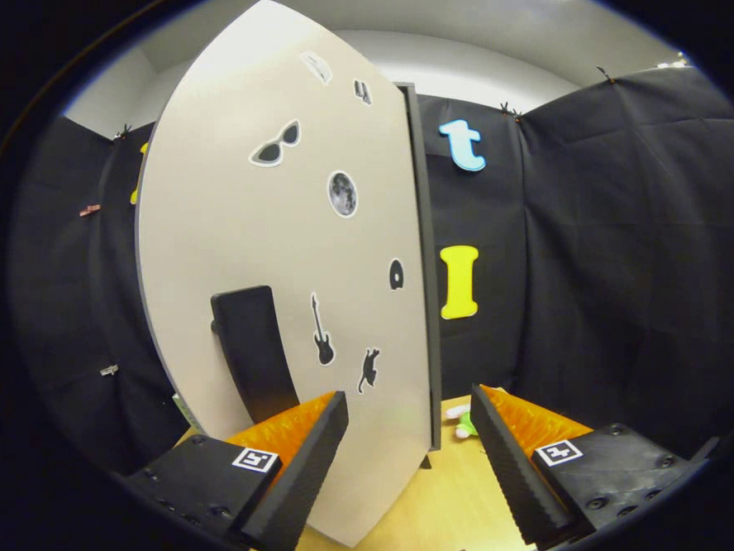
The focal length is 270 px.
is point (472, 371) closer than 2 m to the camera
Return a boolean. True
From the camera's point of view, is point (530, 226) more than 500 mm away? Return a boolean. True
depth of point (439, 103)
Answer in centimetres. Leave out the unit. 87.0
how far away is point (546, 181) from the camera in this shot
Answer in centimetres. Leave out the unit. 85.4
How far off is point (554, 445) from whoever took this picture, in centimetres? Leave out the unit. 5.7
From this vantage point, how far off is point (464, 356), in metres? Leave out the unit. 1.023
